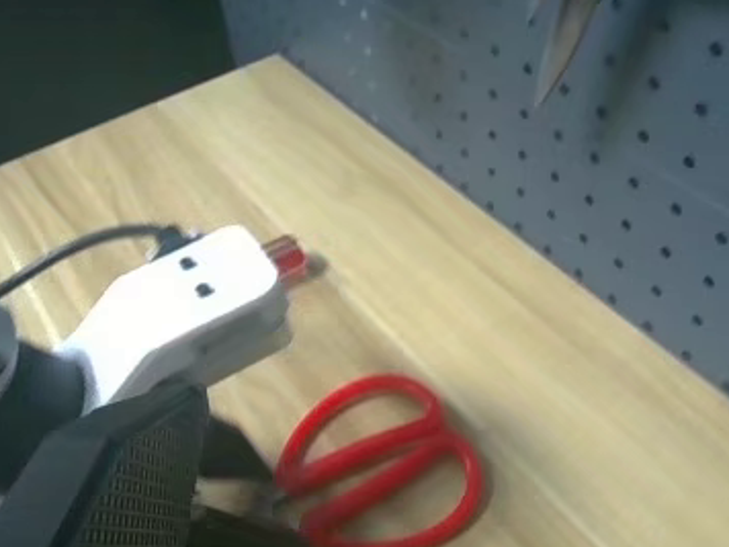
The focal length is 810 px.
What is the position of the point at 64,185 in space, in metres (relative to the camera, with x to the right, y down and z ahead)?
(-0.203, -0.059, 0.559)

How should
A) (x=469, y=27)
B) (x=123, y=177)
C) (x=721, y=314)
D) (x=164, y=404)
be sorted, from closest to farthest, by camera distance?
(x=164, y=404) < (x=721, y=314) < (x=469, y=27) < (x=123, y=177)

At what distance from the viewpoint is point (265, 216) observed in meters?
0.509

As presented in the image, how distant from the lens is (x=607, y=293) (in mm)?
424

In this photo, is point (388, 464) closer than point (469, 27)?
Yes

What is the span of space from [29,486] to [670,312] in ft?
1.190

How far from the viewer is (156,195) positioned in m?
0.537

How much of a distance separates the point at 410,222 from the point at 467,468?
18.0cm

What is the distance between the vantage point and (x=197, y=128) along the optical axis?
0.594 metres

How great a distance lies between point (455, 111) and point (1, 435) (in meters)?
0.334

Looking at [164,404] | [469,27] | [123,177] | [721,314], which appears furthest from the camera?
[123,177]

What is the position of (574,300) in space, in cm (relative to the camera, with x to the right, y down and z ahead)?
(11.3, 1.5, 43.2)

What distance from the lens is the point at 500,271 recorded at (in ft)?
1.485

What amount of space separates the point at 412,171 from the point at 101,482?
46.4 cm

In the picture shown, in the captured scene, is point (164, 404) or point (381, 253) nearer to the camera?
point (164, 404)

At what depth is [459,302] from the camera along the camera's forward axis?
1.439 feet

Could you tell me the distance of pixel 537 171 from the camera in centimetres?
44.2

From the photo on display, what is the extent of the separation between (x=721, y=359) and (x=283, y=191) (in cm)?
28.3

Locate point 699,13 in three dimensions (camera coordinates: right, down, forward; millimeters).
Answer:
(128, -99, 310)

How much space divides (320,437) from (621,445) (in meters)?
0.140

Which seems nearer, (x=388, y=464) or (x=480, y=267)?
(x=388, y=464)

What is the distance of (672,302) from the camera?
386 mm

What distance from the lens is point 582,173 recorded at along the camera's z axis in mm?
411
